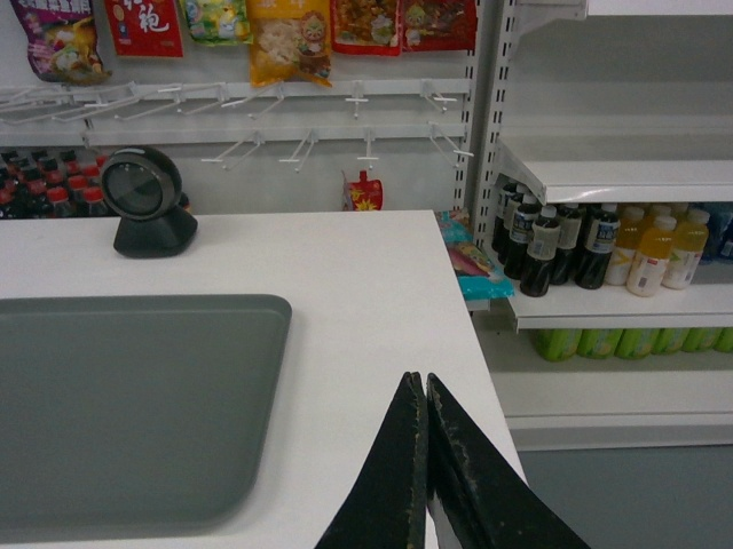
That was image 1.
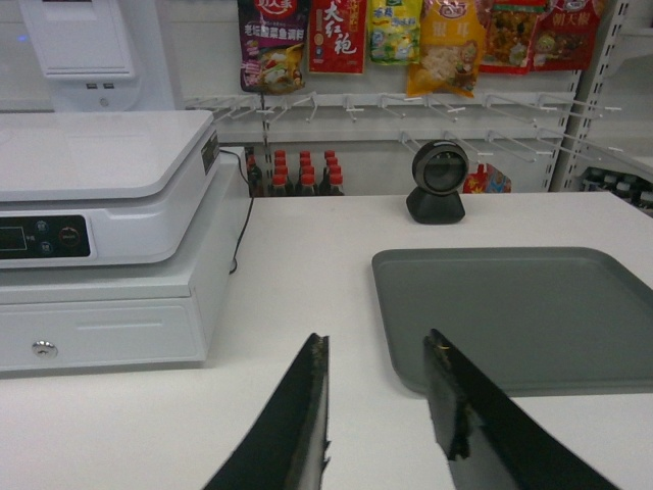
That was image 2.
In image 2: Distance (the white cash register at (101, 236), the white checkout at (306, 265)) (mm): 288
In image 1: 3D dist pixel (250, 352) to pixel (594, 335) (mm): 971
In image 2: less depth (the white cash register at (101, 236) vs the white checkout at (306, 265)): white cash register
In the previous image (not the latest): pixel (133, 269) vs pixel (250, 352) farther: pixel (133, 269)
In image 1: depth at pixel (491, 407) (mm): 382
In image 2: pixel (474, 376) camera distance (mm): 81
